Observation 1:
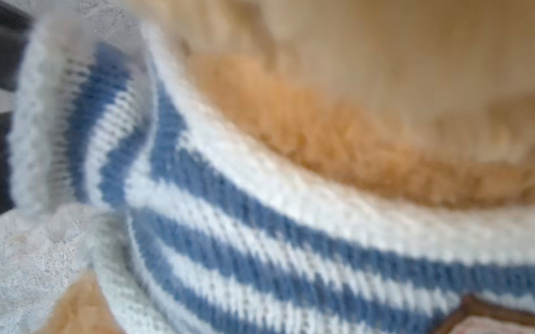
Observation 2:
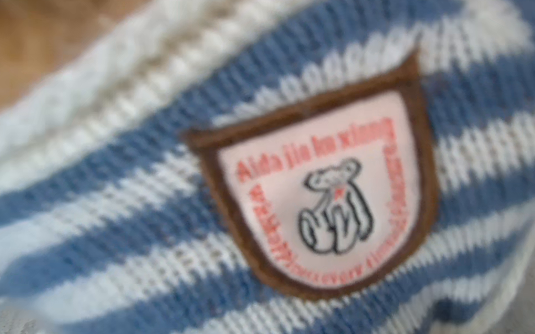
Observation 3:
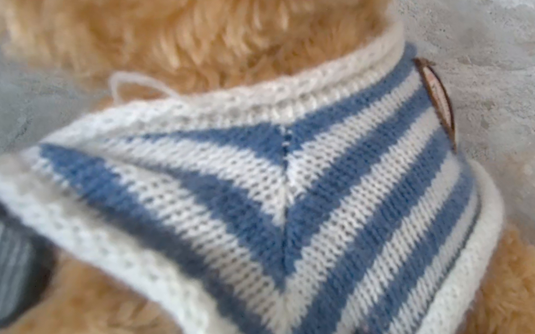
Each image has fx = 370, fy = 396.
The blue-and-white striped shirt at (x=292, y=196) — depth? 0.08 m
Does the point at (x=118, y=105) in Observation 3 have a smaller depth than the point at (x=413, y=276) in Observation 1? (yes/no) no
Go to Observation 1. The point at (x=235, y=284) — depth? 0.07 m
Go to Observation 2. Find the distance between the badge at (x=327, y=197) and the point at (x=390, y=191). 0.01 m
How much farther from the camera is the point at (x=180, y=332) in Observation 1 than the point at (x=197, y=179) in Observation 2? 0.04 m
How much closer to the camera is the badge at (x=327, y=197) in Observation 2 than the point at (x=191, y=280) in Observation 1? 0.02 m
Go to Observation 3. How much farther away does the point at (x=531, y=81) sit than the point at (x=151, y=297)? 0.13 m
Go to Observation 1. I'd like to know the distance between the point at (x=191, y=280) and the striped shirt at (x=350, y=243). 0.04 m
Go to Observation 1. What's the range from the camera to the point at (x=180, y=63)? 0.07 m
